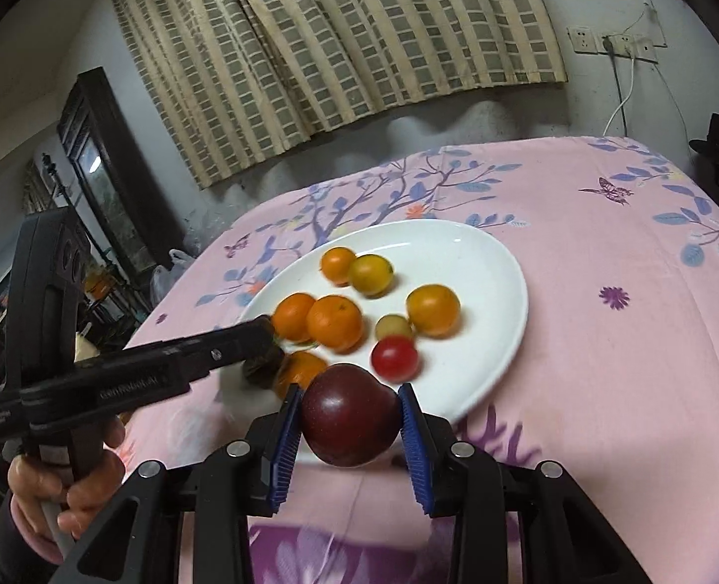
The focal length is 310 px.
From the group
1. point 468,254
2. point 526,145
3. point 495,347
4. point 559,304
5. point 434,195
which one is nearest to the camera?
point 495,347

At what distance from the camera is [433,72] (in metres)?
0.679

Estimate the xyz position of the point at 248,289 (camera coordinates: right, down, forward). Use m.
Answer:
(-0.152, -0.004, 0.401)

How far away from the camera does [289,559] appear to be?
0.407ft

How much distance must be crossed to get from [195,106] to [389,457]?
126.5 centimetres

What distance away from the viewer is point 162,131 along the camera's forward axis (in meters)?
1.100

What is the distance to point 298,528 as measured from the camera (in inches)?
5.52

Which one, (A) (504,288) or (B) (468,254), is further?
(B) (468,254)

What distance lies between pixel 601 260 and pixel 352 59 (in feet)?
2.815

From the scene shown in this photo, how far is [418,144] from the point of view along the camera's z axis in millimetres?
909

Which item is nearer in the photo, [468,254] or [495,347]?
[495,347]

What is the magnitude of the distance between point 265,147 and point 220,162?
260 millimetres

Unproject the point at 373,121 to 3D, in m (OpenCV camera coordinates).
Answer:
(0.049, -0.565, 0.899)

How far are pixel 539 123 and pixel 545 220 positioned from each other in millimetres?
730

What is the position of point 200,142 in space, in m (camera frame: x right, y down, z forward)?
(-0.666, -0.652, 1.059)

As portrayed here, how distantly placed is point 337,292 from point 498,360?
18.8 cm

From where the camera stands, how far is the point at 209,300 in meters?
0.426

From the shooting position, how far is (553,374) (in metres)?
0.158

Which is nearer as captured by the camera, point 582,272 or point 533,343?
point 533,343

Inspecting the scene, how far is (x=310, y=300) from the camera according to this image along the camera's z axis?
256 mm

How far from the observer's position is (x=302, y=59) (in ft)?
2.191

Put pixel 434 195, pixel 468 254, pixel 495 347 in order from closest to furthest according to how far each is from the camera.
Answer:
1. pixel 495 347
2. pixel 468 254
3. pixel 434 195

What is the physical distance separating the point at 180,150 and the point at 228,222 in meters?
0.414
